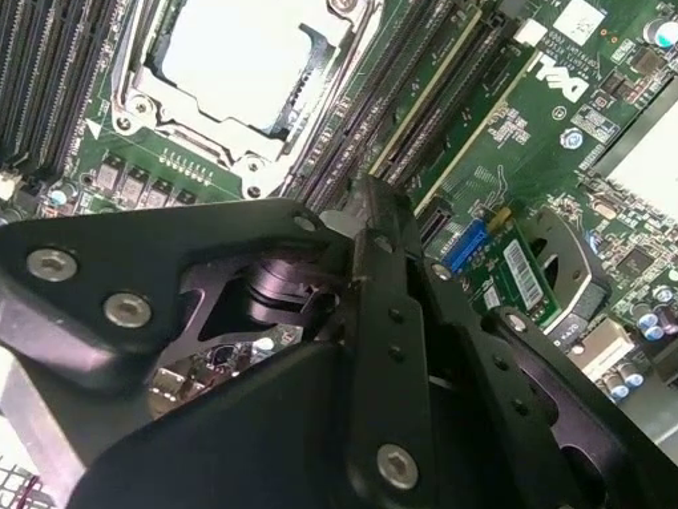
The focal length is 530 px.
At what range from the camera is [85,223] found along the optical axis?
0.09 metres

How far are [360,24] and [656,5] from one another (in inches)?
3.84

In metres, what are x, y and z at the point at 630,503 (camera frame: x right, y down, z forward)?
(0.050, 0.042, 0.090)

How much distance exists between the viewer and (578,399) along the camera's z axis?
10.6cm

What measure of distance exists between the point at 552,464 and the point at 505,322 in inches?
1.89

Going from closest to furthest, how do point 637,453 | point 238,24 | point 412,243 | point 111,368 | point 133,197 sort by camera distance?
point 111,368 < point 637,453 < point 412,243 < point 238,24 < point 133,197

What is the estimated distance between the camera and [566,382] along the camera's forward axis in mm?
110

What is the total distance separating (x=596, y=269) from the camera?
154mm

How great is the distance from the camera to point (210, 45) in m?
0.18

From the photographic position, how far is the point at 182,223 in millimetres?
97

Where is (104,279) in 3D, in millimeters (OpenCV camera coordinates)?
(-34, 4, 76)

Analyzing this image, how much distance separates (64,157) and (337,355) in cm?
17.2

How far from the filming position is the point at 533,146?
0.647ft

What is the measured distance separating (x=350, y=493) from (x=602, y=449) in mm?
62

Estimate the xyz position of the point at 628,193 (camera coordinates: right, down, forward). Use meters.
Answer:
(0.114, -0.024, 0.204)

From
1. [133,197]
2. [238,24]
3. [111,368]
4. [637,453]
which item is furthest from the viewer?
[133,197]

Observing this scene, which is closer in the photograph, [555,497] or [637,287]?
[555,497]

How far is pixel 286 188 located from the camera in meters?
0.21

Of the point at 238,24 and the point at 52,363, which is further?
the point at 238,24

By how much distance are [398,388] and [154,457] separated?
3.6 cm

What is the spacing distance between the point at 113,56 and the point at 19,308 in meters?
0.15

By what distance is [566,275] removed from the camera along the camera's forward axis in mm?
158

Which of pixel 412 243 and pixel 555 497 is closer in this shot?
pixel 555 497
